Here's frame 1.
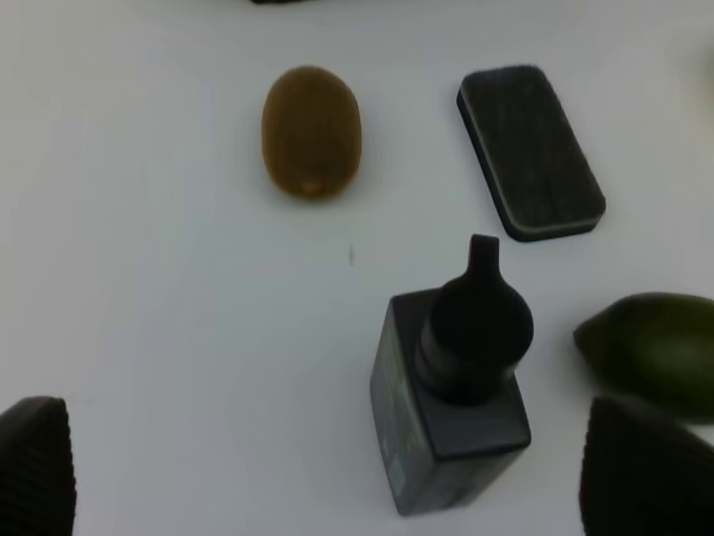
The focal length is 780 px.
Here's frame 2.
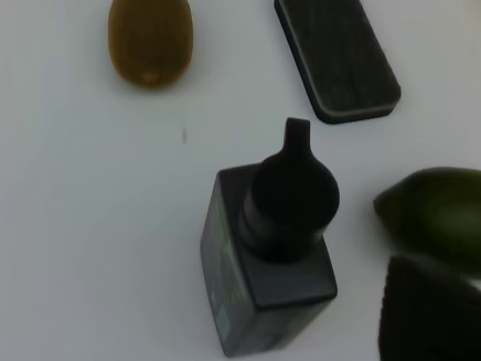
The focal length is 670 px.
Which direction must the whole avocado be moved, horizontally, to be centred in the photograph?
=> Left
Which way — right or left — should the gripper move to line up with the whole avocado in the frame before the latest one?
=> Right
